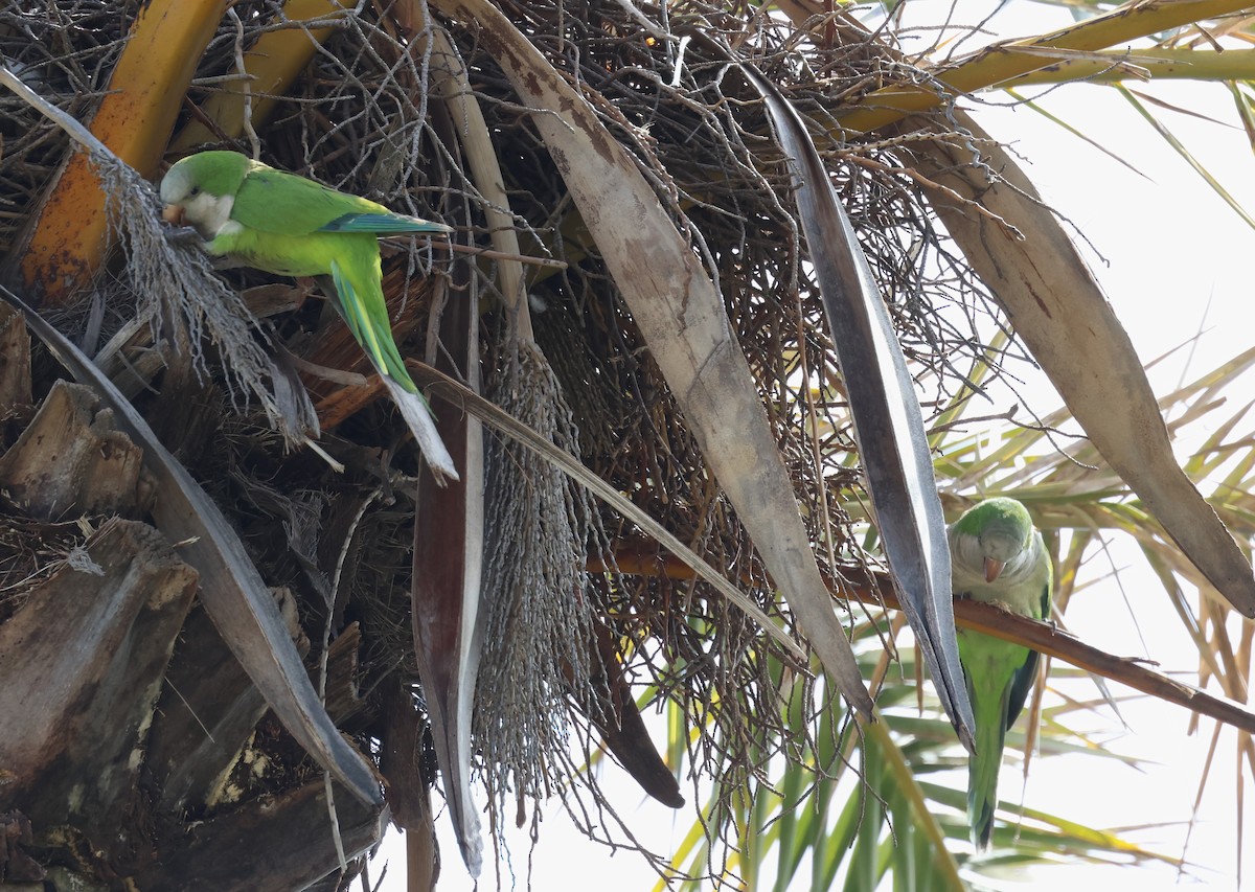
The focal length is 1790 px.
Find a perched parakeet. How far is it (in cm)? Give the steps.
Pixel: (986, 659)
Edges: (984, 847), (1004, 498)
Size in pixels = √((1004 − 984)² + (847 − 498)²) = 350 px
Real size ≈ 25.5 cm
Depth = focal length × real size / size in pixels = 1790 × 25.5 / 350 = 130.4 cm
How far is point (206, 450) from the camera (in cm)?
80.4
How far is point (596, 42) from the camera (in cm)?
88.7
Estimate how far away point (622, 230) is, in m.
0.73
